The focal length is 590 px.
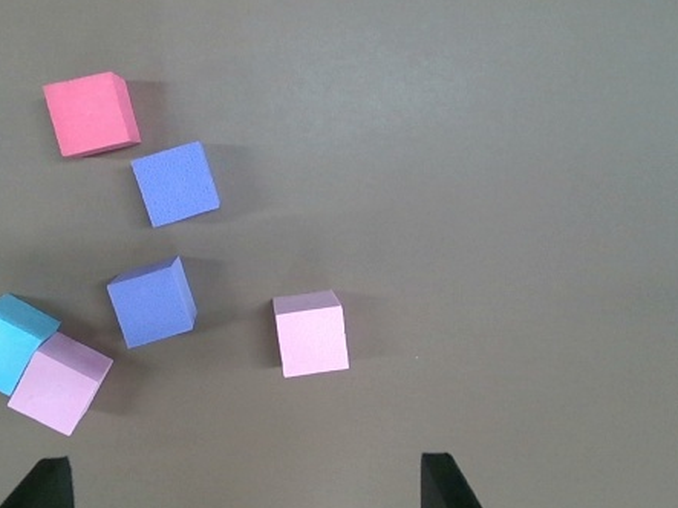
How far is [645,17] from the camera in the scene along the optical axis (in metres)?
0.59

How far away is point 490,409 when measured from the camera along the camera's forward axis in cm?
63.8

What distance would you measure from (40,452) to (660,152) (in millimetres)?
696

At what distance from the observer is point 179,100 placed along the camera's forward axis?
544mm

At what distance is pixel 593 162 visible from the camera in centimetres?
60.8

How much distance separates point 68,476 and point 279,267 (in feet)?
1.44

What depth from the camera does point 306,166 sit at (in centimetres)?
57.0

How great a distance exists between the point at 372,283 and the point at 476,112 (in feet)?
0.64

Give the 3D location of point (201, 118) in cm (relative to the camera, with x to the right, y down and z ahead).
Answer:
(-13.0, -12.8, 54.9)

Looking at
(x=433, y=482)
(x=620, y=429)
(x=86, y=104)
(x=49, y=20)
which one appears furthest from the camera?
(x=620, y=429)

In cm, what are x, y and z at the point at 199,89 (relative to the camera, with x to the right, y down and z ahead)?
(-13.1, -15.4, 54.4)

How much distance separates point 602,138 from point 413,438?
0.36m

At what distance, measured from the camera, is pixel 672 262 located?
0.64m

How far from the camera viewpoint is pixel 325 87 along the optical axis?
0.56 meters

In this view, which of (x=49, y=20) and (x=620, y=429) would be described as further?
(x=620, y=429)

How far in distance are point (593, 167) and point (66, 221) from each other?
51.9 centimetres

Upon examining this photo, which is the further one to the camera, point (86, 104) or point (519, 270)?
point (519, 270)

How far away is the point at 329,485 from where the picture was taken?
0.63 metres

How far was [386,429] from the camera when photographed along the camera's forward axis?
2.054ft

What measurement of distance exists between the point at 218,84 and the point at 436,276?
28.4 cm

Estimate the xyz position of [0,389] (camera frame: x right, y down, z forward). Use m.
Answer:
(-0.304, 0.122, 0.506)

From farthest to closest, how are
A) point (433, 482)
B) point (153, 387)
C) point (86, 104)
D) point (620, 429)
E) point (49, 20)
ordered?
point (620, 429) > point (153, 387) > point (49, 20) > point (86, 104) > point (433, 482)
